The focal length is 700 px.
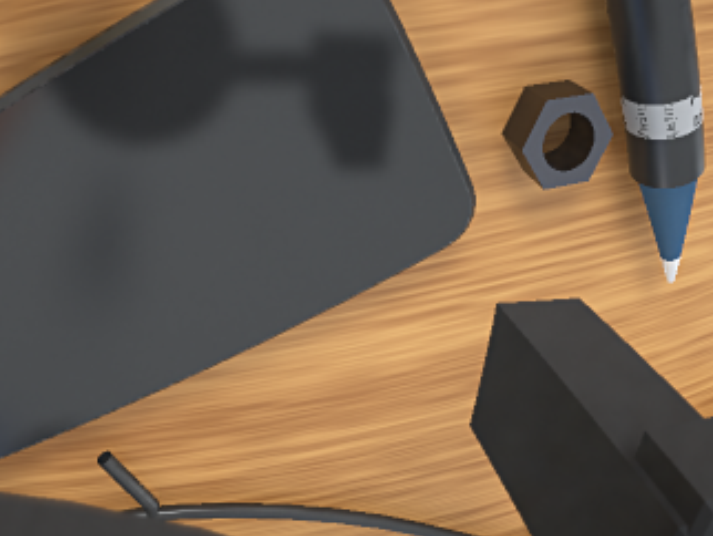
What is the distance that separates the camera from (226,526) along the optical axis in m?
0.19

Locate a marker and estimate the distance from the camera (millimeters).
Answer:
(645, 14), 123 millimeters

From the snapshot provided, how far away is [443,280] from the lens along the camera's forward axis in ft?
0.53

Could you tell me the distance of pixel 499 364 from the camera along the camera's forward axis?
95 mm

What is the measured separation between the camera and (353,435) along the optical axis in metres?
0.18

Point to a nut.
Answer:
[576, 142]

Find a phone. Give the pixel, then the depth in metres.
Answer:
[133,211], 0.126 metres
